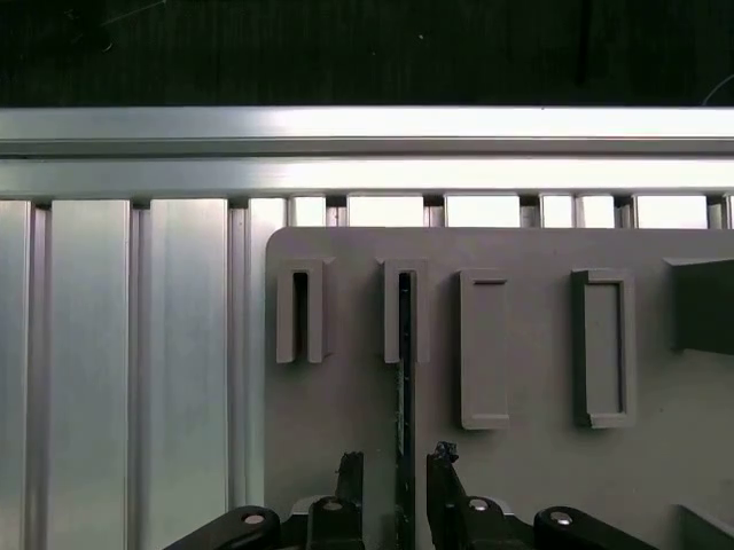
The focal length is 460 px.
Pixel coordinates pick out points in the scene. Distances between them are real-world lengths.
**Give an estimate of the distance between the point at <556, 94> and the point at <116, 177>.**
1.067 meters.

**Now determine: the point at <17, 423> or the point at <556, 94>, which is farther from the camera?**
The point at <556, 94>.

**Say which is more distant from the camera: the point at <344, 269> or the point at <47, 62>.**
The point at <47, 62>.

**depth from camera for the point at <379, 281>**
0.176 meters.

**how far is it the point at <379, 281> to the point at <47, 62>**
1.175 meters.

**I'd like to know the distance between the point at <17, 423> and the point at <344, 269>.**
0.142 meters.

